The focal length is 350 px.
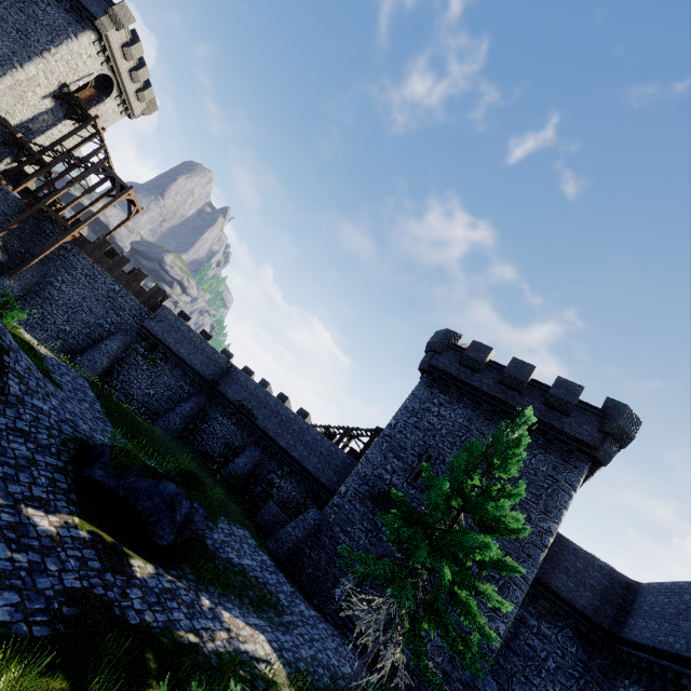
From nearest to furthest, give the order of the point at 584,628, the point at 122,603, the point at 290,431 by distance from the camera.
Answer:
1. the point at 122,603
2. the point at 584,628
3. the point at 290,431

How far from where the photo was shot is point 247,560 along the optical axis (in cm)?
1491

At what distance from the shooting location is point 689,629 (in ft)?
35.7

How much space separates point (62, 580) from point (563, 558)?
20649mm

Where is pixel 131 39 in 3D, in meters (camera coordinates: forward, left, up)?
(31.19, 19.35, 27.63)

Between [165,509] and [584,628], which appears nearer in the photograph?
[165,509]

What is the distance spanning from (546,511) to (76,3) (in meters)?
49.0

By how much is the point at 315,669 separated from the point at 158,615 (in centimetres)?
641

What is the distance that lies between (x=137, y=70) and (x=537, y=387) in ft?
147

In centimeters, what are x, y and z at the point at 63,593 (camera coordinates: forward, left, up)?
(665, 544, -477)

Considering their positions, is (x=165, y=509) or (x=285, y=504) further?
(x=285, y=504)

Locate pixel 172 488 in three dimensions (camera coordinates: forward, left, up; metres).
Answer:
(10.88, 5.45, -4.50)

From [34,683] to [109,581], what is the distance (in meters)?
2.79

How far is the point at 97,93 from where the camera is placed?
33.9m

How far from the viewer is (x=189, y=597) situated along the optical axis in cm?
945

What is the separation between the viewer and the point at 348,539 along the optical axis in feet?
60.6

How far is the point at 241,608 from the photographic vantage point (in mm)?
11312

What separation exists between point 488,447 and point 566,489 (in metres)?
8.69

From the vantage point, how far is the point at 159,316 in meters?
30.8

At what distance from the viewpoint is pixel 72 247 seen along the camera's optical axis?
29.6 meters

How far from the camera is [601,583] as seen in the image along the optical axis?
16562 millimetres

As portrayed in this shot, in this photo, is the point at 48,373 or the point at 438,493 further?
the point at 48,373

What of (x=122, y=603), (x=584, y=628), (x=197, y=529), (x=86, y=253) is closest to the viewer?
(x=122, y=603)
